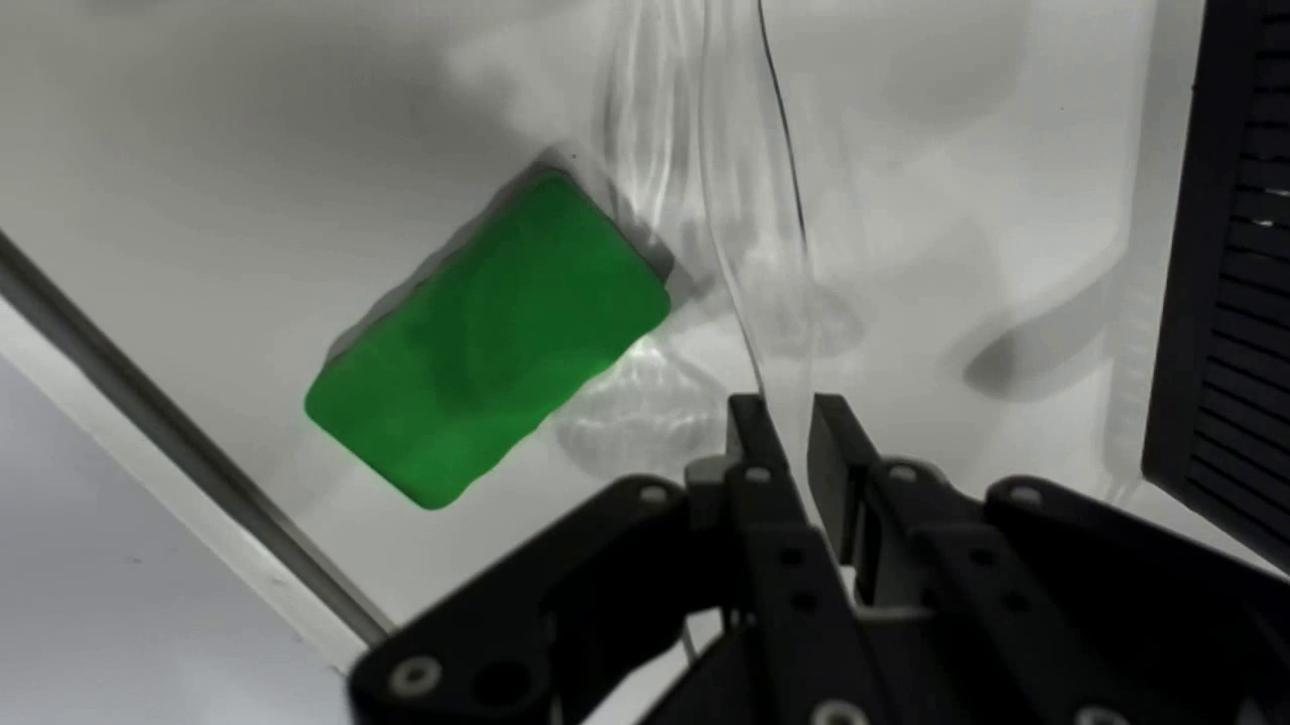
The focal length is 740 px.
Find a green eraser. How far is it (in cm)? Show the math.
Position in the image: (539, 303)
Edge pixels: (359, 456), (618, 231)
Span in pixels = sqrt((618 - 359)^2 + (456 - 231)^2) = 343 px
True span ≈ 10.7 cm
Depth = focal length * true span / span in pixels = 740 * 10.7 / 343 = 23.1 cm
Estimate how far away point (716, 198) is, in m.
0.237
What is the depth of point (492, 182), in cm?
22.3
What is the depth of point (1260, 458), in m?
0.257
